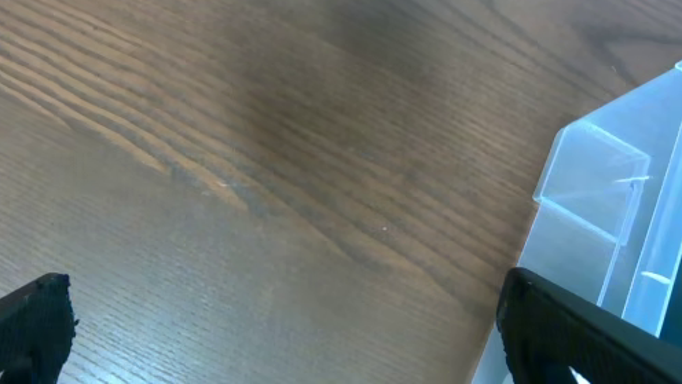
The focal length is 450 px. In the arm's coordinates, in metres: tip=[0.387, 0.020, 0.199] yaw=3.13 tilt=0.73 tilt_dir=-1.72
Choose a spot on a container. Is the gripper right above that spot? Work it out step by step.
Container: pixel (618, 193)
Spot straight below the gripper: (235, 270)
Error right in the image: about 0.283 m
Error up in the image: about 0.057 m
Image right, in the arm's axes = (cos(yaw), sin(yaw)) = (cos(3.13), sin(3.13)) = (-1.000, 0.012)
Image up, in the arm's axes = (-sin(yaw), cos(yaw)) = (-0.012, -1.000)
Move = error right * image right + error up * image up = 0.283 * (-1.000, 0.012) + 0.057 * (-0.012, -1.000) = (-0.284, -0.054) m
Target = tip + move = (0.387, 0.020) + (-0.284, -0.054) = (0.103, -0.034) m
Length of the move = sqrt((-0.284)^2 + (-0.054)^2) = 0.289 m
Lined up (within 0.02 m)? 0.289 >= 0.02, so no
